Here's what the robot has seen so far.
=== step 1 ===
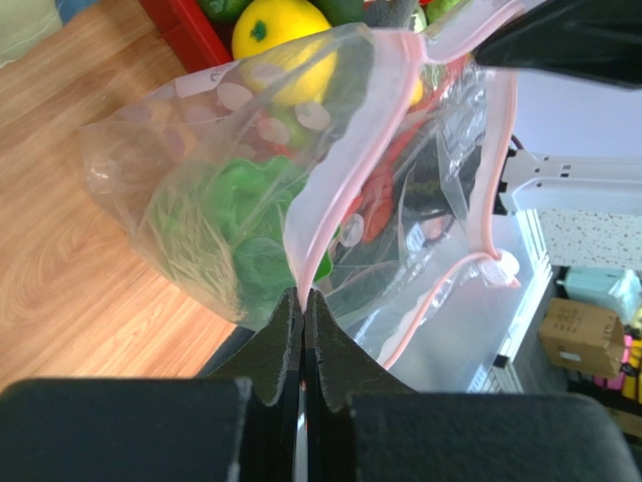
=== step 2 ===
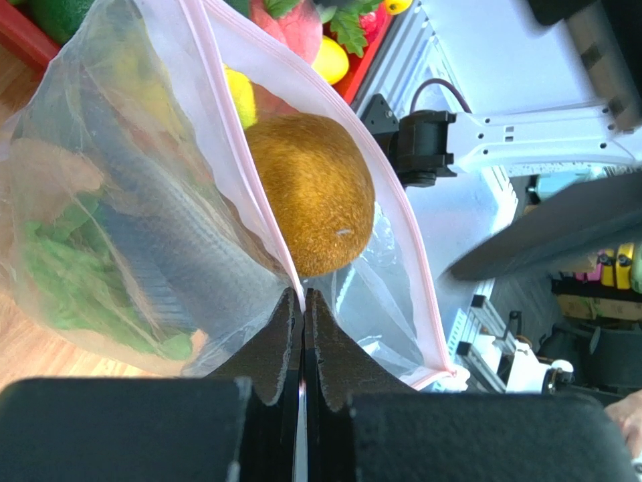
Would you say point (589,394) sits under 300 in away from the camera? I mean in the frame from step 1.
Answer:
yep
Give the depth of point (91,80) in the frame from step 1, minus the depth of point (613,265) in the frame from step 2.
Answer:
-126.1 in
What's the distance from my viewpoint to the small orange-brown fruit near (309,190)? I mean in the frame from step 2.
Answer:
5.0 in
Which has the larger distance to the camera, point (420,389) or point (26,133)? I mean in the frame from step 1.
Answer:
point (420,389)
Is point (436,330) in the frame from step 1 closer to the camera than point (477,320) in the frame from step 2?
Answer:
yep
